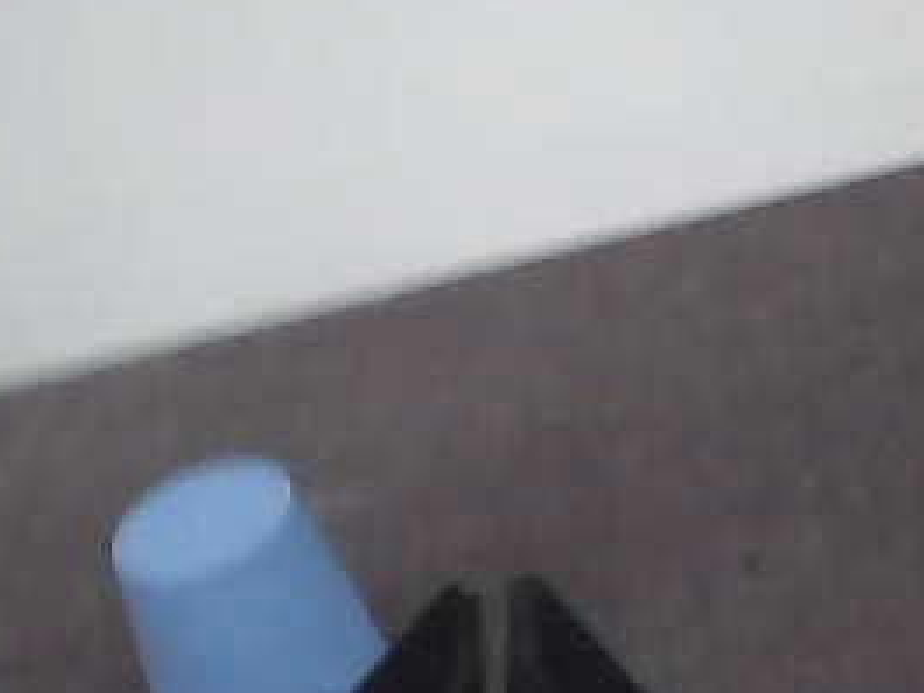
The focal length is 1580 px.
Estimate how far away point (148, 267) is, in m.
0.84
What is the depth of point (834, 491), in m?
0.58
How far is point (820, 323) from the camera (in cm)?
68.7
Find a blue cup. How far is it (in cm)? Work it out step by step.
Location: (253, 628)
Opposite edges: (147, 671), (362, 608)
Size in the image = √((362 − 147)² + (671 − 608)²) = 224 px
Real size ≈ 6.6 cm
Depth = focal length × real size ÷ size in the image = 1580 × 6.6 ÷ 224 = 46.6 cm
